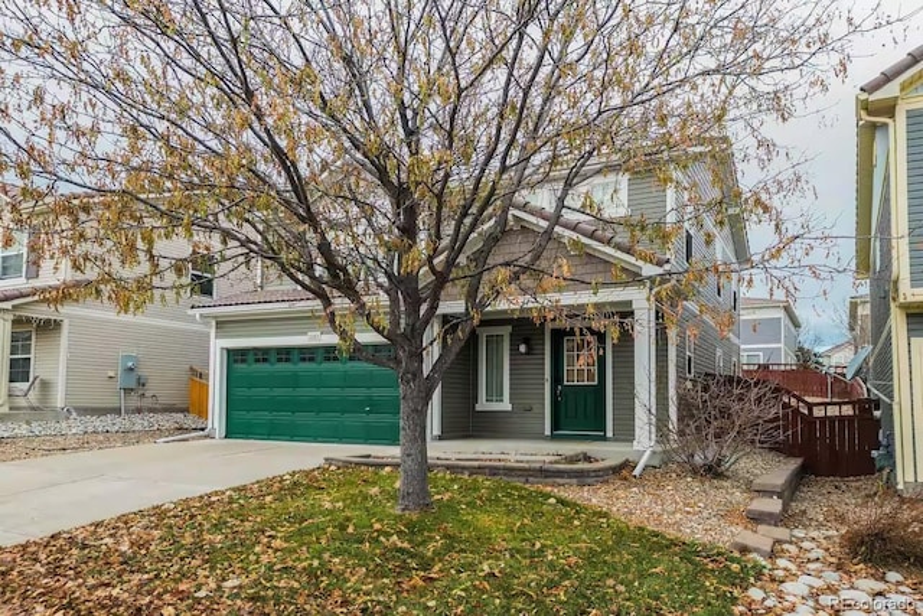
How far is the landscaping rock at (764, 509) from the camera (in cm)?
721.1
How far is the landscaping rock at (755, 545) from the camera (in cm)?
630.5
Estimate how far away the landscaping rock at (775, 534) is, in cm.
680.9
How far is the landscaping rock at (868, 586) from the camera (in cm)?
560.9
